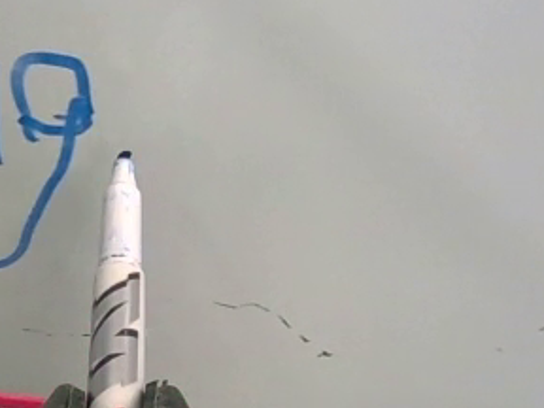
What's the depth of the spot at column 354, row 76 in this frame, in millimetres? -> 197
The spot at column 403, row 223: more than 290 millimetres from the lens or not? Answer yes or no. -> no
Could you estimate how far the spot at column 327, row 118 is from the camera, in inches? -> 8.0
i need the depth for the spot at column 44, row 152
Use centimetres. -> 19.6
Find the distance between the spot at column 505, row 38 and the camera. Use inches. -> 7.8
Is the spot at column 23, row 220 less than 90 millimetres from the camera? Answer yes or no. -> no
